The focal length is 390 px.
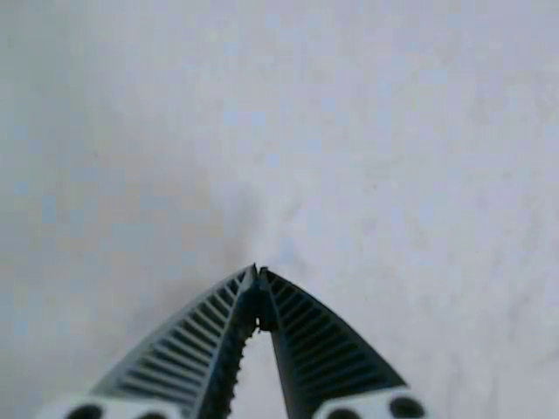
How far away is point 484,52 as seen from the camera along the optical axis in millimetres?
150

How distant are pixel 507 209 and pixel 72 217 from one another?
0.535 ft

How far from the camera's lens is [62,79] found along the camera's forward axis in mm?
148

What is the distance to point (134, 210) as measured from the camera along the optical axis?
148 mm

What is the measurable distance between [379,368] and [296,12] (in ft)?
0.416

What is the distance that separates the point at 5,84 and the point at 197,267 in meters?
0.100

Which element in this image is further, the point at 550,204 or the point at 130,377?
the point at 550,204

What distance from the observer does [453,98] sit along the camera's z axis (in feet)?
0.491

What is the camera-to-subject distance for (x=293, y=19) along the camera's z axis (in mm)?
150

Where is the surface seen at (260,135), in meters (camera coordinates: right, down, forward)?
(-0.007, -0.028, 0.149)

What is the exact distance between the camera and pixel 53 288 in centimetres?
14.7

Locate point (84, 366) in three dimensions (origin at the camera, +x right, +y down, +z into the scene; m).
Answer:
(-0.072, 0.058, 0.147)

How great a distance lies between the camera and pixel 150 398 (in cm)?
7.9

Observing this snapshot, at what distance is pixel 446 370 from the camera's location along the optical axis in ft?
0.484

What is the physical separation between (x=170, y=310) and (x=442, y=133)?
0.121 meters

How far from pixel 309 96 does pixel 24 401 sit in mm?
157

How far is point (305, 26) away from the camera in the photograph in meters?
0.150

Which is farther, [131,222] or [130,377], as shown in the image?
[131,222]

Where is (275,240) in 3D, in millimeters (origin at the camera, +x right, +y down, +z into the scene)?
(-1, 12, 148)

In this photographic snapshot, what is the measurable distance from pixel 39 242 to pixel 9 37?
78 mm

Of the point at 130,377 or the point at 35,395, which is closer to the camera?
the point at 130,377
